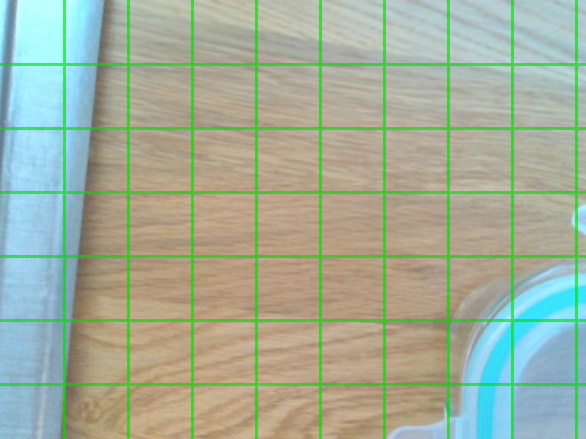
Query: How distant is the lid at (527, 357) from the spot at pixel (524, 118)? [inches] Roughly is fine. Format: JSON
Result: {"answer_in": 4}
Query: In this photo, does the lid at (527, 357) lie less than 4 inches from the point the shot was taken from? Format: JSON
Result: {"answer": false}
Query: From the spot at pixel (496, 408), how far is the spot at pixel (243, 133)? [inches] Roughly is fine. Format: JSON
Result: {"answer_in": 6}
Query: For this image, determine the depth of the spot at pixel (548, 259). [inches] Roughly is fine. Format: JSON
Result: {"answer_in": 9}
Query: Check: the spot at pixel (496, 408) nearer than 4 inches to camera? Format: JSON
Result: {"answer": false}
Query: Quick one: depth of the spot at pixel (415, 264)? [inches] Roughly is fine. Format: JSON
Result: {"answer_in": 8}
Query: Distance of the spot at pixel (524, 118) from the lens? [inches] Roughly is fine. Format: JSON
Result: {"answer_in": 8}
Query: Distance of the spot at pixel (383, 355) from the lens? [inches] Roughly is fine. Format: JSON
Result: {"answer_in": 8}
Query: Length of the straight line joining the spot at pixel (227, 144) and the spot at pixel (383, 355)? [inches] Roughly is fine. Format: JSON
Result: {"answer_in": 4}
